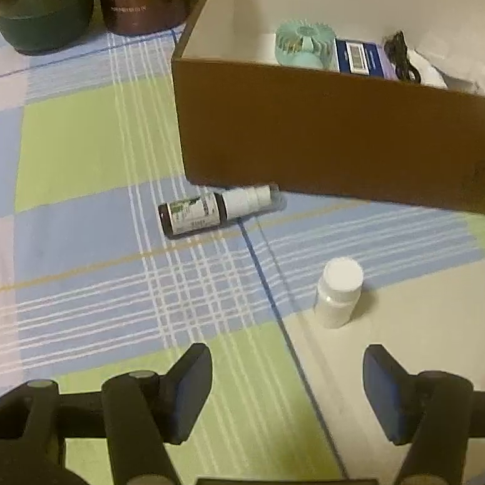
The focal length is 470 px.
which one's actually smaller, the white pill bottle near (x=337, y=291) or the brown box near (x=381, y=137)? The white pill bottle.
the spot where the brown box near (x=381, y=137) is: what camera-relative move (left/right, up/down, forward/back) gets the dark spray bottle near (x=213, y=210) there? I need it in m. 0.116 metres to the right, then 0.049 metres up, then 0.018 metres back.
Using the white pill bottle near (x=337, y=291) as the origin, is the dark spray bottle near (x=213, y=210) up or down along the image's vertical axis? Up.
As the camera sees it, how much left or right, up or down, and forward or back does the mint fan near (x=301, y=42) need to travel to get to the dark spray bottle near (x=213, y=210)? I need it in m. 0.066 metres to the left, then 0.176 metres down, then 0.108 metres back.
